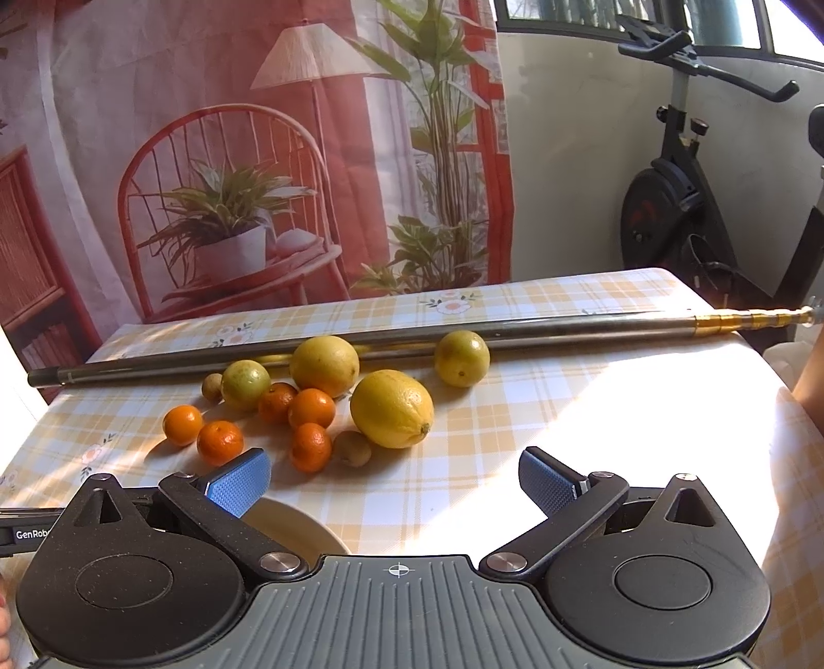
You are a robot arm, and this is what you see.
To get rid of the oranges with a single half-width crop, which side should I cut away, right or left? left
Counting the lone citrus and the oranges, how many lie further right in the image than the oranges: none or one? one
